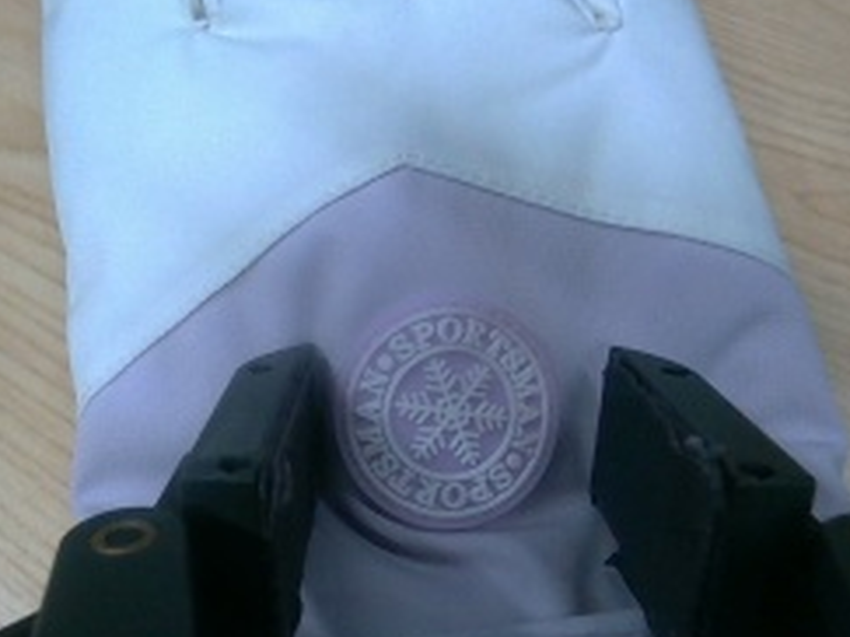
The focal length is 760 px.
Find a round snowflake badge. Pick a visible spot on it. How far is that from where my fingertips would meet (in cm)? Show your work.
Where the fingertips would meet: at (443, 421), depth: about 11.2 cm
Round snowflake badge: at (449, 414), depth: about 9.8 cm
Ahead = object depth - fingertip depth = 9.8 - 11.2 = -1.4 cm
Right of the fingertips: about 0.0 cm
Down from the fingertips: about -0.2 cm
Total distance = sqrt(ahead^2 + right^2 + down^2) = sqrt((-1.4)^2 + 0.0^2 + (-0.2)^2) = 1.4 cm
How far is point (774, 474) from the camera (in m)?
0.070
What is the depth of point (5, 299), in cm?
13.8
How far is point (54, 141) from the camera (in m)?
0.136
